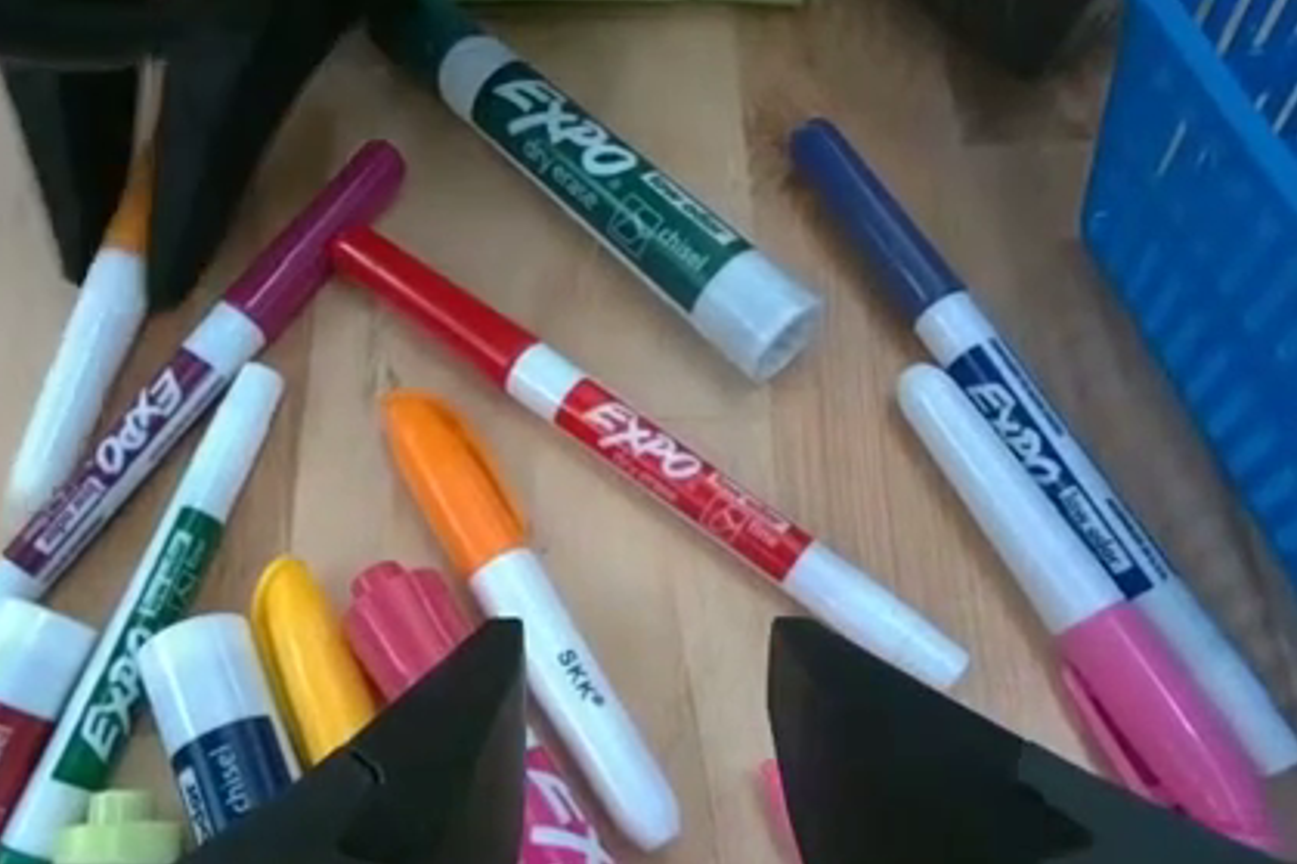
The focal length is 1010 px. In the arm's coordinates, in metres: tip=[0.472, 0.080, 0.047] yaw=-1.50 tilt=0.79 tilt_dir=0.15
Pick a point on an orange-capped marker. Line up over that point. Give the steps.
Orange-capped marker: pixel (484, 549)
Spot straight below the gripper: (646, 739)
Offset right in the image: about -0.026 m
Offset up in the image: about 0.031 m
Image right, in the arm's axes = (cos(yaw), sin(yaw)) = (cos(-1.50), sin(-1.50)) = (0.071, -0.997)
Image up, in the arm's axes = (-sin(yaw), cos(yaw)) = (0.997, 0.071)
Move = offset right * image right + offset up * image up = -0.026 * (0.071, -0.997) + 0.031 * (0.997, 0.071) = (0.029, 0.028) m
New position = tip + move = (0.472, 0.080) + (0.029, 0.028) = (0.501, 0.108) m
Distance to move = sqrt(0.029^2 + 0.028^2) = 0.040 m
Lined up before moving (within 0.02 m)? 0.040 >= 0.02, so no
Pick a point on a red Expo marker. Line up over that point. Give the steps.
Red Expo marker: pixel (623, 459)
Spot straight below the gripper: (646, 739)
Offset right in the image: about -0.003 m
Offset up in the image: about 0.047 m
Image right, in the arm's axes = (cos(yaw), sin(yaw)) = (cos(-1.50), sin(-1.50)) = (0.071, -0.997)
Image up, in the arm's axes = (-sin(yaw), cos(yaw)) = (0.997, 0.071)
Move = offset right * image right + offset up * image up = -0.003 * (0.071, -0.997) + 0.047 * (0.997, 0.071) = (0.047, 0.006) m
New position = tip + move = (0.472, 0.080) + (0.047, 0.006) = (0.519, 0.086) m
Distance to move = sqrt(0.047^2 + 0.006^2) = 0.047 m
Lined up before moving (within 0.02 m)? 0.047 >= 0.02, so no
